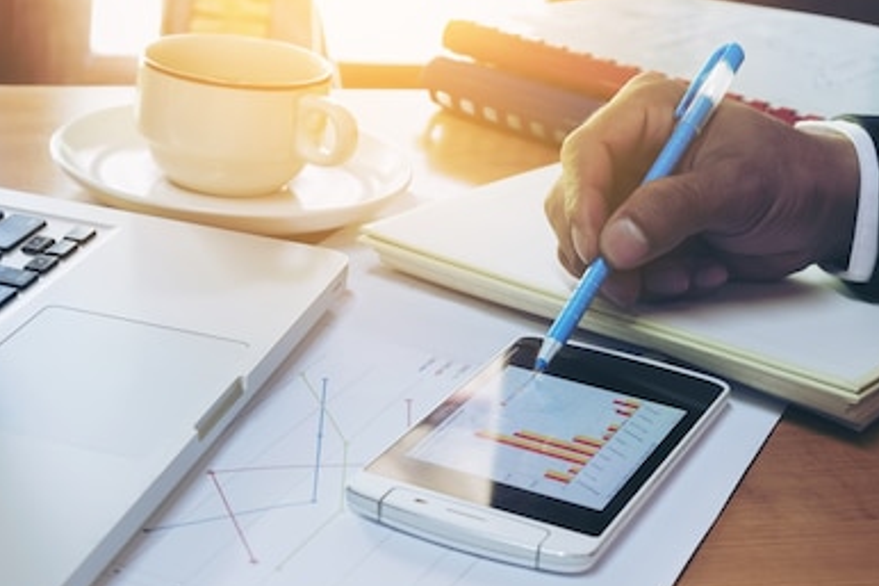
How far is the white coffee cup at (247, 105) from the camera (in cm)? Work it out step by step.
Opposite edges: (137, 124), (357, 124)
Real size across the view ≈ 13.3 cm
Size in the image = 357 − 137 = 220 px
Focal length ≈ 1360 px
Depth = focal length × real size ÷ size in the image = 1360 × 13.3 ÷ 220 = 82.2 cm
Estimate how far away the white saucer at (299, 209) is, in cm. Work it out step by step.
Opposite edges: (49, 150), (402, 194)
Real size across the view ≈ 22.8 cm
Size in the image = √((402 − 49)² + (194 − 150)²) = 356 px
Depth = focal length × real size ÷ size in the image = 1360 × 22.8 ÷ 356 = 87.1 cm
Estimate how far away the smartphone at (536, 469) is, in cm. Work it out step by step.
Opposite edges: (346, 497), (729, 390)
Real size across the view ≈ 16.6 cm
Size in the image = √((729 − 346)² + (497 − 390)²) = 398 px
Depth = focal length × real size ÷ size in the image = 1360 × 16.6 ÷ 398 = 56.7 cm
